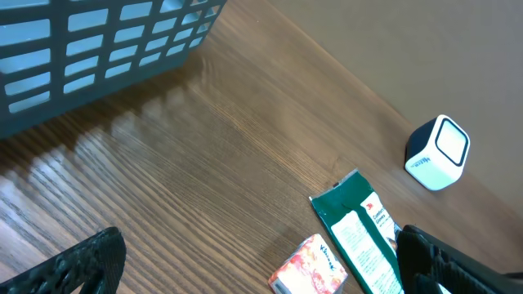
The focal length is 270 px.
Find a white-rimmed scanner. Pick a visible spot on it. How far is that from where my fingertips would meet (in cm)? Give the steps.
Where the fingertips would meet: at (259, 241), depth ≈ 9.5 cm
White-rimmed scanner: at (438, 145), depth ≈ 48.5 cm
Ahead = object depth − fingertip depth = 48.5 − 9.5 = 39.0 cm
Right of the fingertips ≈ 32.5 cm
Down from the fingertips ≈ -3.7 cm
Total distance = √(ahead² + right² + down²) = √(39.0² + 32.5² + (-3.7)²) = 50.9 cm
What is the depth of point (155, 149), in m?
0.276
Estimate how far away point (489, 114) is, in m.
0.560
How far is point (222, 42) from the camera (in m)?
0.433
